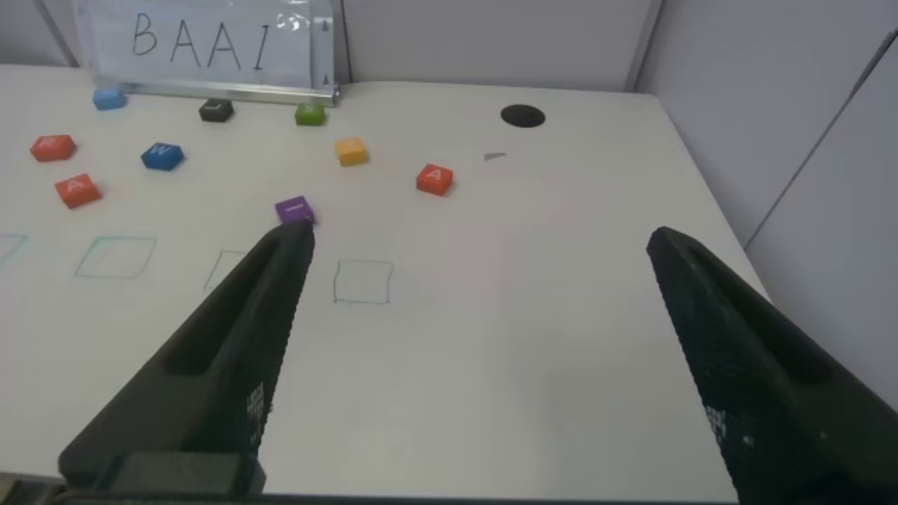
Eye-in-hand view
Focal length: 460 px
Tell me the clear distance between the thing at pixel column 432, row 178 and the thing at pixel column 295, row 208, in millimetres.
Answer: roughly 112 mm
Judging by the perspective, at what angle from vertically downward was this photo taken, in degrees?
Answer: roughly 44 degrees
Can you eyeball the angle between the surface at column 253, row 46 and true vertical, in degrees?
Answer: roughly 27 degrees
